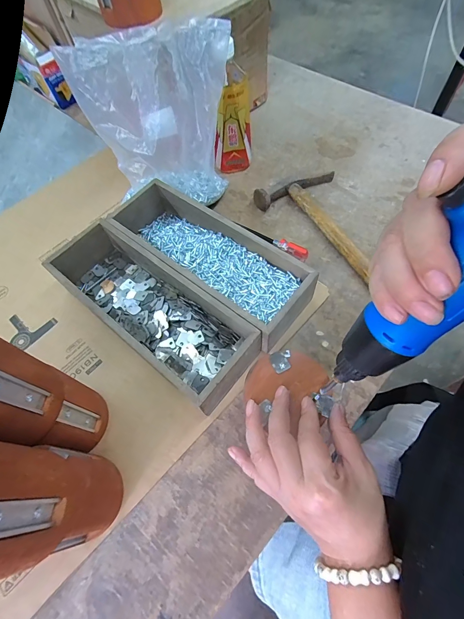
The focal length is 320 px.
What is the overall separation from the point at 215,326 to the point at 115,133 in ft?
0.941

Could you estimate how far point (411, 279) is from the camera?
0.142 m

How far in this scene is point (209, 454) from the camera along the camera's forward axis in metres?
0.355

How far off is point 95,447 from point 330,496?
25.8 centimetres

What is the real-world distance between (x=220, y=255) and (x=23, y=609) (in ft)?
1.347

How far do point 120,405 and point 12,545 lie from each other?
0.192 metres

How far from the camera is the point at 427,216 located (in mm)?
131

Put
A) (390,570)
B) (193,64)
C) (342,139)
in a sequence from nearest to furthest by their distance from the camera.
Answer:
(390,570), (193,64), (342,139)

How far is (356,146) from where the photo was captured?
570 mm

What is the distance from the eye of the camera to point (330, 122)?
23.94 inches

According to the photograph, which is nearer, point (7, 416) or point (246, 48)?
point (7, 416)

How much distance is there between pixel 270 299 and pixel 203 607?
0.312 m

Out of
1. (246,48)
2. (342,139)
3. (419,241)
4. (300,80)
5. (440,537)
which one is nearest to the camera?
(419,241)

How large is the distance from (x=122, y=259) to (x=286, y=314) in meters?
0.264

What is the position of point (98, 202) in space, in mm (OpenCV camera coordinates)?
(-229, -183, 540)

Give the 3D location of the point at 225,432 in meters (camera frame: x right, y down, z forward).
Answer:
(-0.008, 0.142, 0.364)

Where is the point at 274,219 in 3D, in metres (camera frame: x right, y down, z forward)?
(0.069, -0.145, 0.508)

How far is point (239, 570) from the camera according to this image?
11.88 inches

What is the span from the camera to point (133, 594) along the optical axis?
0.986 feet

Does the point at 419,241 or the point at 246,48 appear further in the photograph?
the point at 246,48

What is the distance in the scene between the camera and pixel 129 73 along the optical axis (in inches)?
15.06

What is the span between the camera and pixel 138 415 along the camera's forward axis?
369 mm

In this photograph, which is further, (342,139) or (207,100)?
(342,139)
